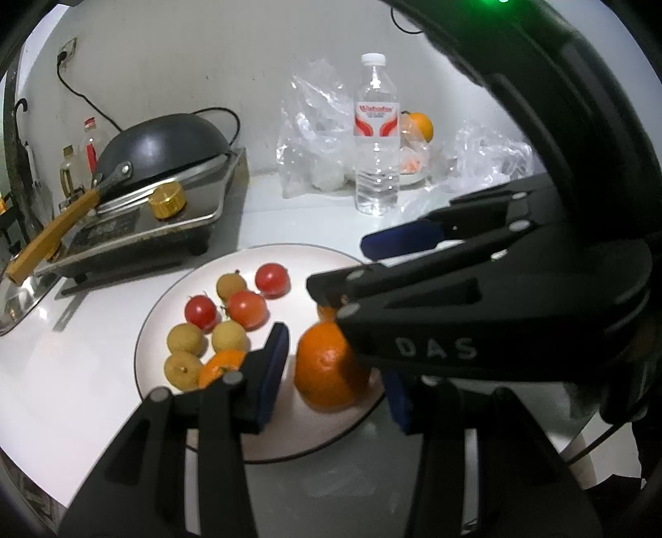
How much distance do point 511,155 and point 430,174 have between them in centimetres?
18.3

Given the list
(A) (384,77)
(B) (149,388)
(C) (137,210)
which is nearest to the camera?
(B) (149,388)

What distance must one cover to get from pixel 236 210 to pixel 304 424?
361 mm

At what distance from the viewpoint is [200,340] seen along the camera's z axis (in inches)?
5.79

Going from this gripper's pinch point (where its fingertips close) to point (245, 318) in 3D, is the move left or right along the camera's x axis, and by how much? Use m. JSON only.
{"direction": "left", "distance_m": 0.056}

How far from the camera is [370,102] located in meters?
0.259

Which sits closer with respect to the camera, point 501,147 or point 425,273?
point 425,273

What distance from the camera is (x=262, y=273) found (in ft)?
0.627

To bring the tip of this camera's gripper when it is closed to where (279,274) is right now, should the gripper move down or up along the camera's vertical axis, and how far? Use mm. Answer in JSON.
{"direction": "up", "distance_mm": 30}

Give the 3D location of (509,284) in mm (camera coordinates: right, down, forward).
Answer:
(37, 3, 42)

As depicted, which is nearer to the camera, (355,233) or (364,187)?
(355,233)

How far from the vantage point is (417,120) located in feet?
1.673

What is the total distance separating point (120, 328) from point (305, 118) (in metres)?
0.385

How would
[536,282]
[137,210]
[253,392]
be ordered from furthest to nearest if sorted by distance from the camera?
[137,210]
[253,392]
[536,282]

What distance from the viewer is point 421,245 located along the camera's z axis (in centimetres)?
13.8

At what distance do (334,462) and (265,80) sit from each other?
2.282 ft

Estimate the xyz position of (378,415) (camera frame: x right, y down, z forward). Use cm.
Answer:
(2.8, 8.3, 12.3)

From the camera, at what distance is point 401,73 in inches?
20.48

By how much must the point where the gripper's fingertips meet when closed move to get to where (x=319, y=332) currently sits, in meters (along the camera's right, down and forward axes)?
(-0.004, -0.004, -0.014)

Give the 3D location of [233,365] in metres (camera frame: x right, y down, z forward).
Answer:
(-0.045, 0.046, 0.107)

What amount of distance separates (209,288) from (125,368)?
0.104 meters

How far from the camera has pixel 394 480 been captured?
9.0 cm

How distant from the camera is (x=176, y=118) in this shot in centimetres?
32.7

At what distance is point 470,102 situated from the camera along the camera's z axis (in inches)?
22.93

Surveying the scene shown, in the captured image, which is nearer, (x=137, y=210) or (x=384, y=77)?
(x=137, y=210)

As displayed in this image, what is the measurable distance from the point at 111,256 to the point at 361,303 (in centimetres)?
30.8

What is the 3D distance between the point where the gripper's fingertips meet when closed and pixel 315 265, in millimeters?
88
